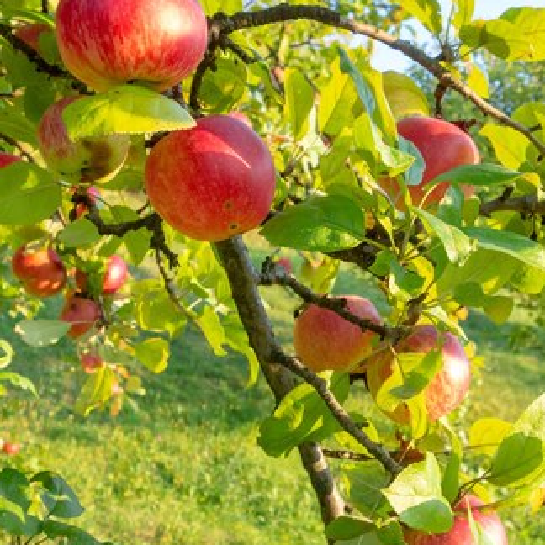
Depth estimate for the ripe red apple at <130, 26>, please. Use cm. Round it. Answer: 64 cm.
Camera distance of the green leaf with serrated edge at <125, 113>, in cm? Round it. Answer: 59 cm.
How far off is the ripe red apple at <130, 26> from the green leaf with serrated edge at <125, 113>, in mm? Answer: 72 mm.
